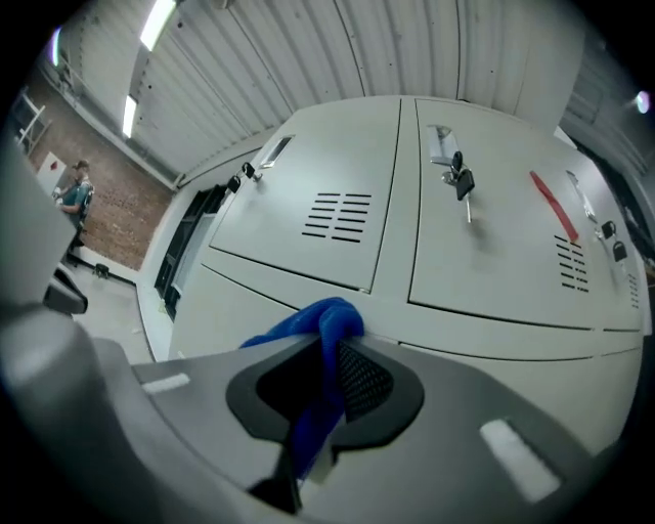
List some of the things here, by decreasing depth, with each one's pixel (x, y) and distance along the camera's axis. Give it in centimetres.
- black key: [233, 184]; 20.1 cm
- white metal locker: [317, 209]; 16.8 cm
- black key: [456, 162]; 11.1 cm

